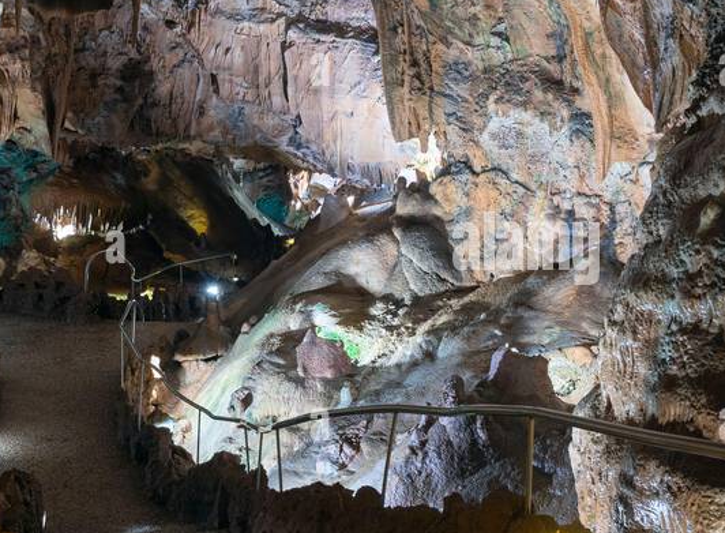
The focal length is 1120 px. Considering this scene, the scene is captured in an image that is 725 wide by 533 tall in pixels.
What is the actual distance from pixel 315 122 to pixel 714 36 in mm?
15146

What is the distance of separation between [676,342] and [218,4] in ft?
50.7

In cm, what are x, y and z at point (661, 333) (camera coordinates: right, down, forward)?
(183, 41, 672)

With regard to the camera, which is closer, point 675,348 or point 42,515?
point 675,348

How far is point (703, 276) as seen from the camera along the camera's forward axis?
6.45 metres

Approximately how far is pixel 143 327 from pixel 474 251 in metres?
6.30

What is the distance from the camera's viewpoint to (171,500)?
11.1 metres

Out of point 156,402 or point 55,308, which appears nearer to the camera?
point 156,402

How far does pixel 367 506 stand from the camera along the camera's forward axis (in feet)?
17.1

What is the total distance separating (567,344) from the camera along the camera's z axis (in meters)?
14.5

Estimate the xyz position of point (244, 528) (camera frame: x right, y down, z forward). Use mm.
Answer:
(-845, 1918, 8360)

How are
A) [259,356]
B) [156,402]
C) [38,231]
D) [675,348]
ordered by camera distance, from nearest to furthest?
1. [675,348]
2. [156,402]
3. [259,356]
4. [38,231]

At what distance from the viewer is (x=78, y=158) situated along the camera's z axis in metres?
28.7

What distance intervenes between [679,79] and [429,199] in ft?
28.7

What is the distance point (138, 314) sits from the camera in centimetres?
2124

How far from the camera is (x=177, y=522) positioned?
10.7 m

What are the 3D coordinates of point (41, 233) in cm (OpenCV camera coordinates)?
(-758, -75, 2845)

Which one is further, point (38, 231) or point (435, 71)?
point (38, 231)

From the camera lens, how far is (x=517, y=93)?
47.7 ft

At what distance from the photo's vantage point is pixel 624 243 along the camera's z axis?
48.0 ft

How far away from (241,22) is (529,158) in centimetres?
782

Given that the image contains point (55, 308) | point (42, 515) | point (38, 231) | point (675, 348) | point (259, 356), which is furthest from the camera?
point (38, 231)

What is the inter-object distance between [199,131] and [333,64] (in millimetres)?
3686
